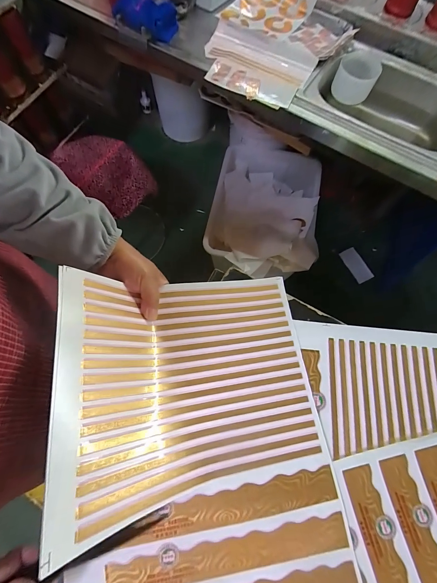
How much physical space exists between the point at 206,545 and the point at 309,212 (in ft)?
3.440

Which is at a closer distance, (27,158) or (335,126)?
(27,158)

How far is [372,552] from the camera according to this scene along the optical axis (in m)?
0.304

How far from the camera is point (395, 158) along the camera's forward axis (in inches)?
25.94

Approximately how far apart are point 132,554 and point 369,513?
0.283 meters

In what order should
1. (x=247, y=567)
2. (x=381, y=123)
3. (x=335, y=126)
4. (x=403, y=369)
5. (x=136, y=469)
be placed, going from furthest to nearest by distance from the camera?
(x=381, y=123), (x=335, y=126), (x=403, y=369), (x=247, y=567), (x=136, y=469)

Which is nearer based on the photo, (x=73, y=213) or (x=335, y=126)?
(x=73, y=213)

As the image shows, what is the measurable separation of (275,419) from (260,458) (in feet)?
0.161

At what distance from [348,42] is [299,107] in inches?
13.72

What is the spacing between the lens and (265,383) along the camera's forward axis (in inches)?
13.92

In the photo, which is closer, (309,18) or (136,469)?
(136,469)

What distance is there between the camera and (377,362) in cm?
37.8

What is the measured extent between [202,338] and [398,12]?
1.224 m

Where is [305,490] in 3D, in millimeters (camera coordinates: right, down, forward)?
(106, 242, 314)

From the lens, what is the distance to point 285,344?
0.376 metres

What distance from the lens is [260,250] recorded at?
39.69 inches

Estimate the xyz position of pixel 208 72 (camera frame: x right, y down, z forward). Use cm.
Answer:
(-2.6, -58.0, 68.6)

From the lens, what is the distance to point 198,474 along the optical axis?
298mm

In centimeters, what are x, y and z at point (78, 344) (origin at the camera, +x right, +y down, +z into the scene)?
(-14.2, 5.3, 26.2)

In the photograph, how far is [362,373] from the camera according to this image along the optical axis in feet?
1.228

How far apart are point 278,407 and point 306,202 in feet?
3.133

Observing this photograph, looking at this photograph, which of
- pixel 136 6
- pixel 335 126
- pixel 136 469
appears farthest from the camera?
pixel 136 6

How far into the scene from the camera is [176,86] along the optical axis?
46.27 inches
